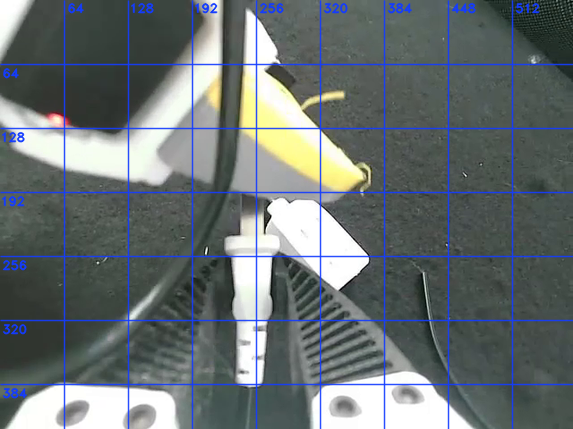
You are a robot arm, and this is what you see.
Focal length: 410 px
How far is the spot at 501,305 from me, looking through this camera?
230 mm.

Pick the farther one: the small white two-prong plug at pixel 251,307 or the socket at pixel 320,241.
The socket.

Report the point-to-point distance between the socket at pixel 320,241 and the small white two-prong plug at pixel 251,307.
86 mm.

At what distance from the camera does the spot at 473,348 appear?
212 mm.

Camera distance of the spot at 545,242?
262 mm.

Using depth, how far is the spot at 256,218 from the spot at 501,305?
175 mm.

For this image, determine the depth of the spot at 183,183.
218 mm.

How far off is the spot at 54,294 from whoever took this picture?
175 mm.

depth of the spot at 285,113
97 mm.

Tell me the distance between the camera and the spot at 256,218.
126 mm.

